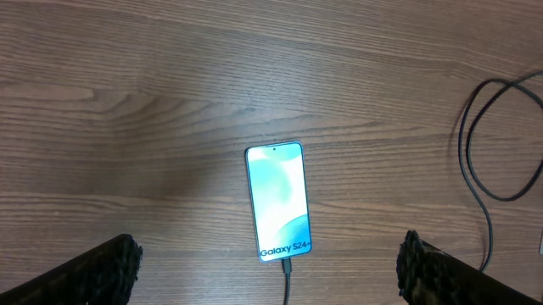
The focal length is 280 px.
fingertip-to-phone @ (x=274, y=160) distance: 27 centimetres
